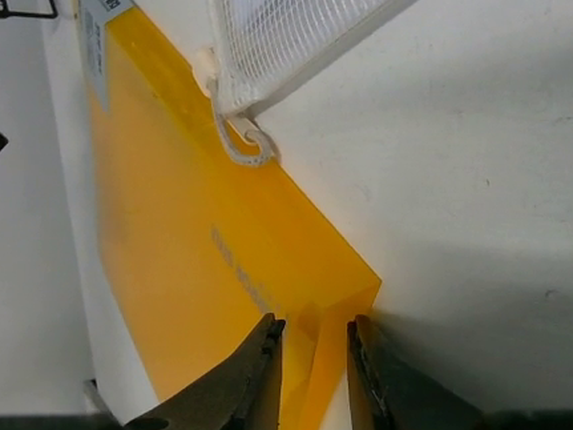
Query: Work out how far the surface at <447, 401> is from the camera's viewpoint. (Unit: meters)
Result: 0.081 m
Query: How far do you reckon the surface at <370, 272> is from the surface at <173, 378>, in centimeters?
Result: 21.4 cm
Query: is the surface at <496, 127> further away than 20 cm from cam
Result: No
